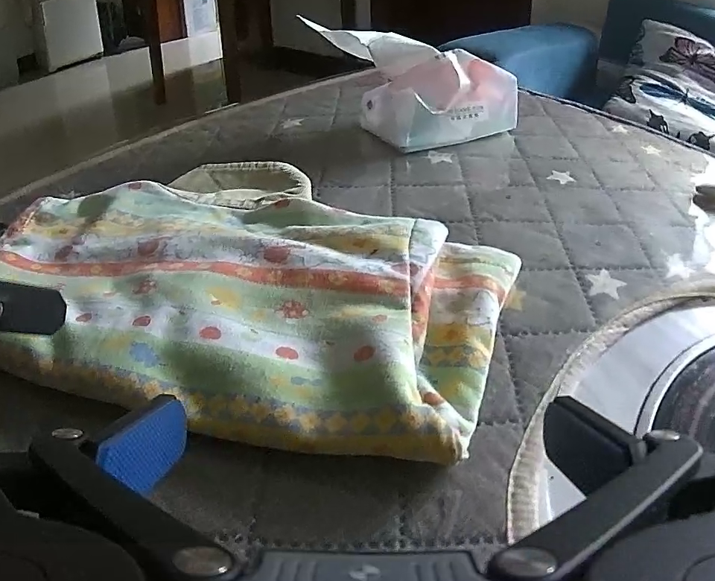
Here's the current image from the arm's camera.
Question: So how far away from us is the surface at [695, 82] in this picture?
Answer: roughly 51.0in

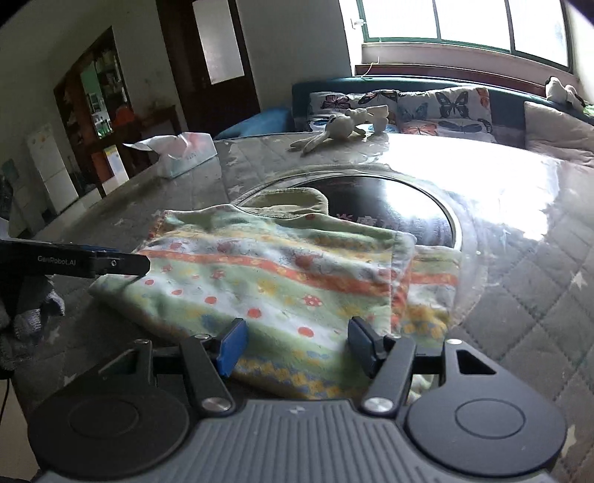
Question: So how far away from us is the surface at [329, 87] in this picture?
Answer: roughly 61.6in

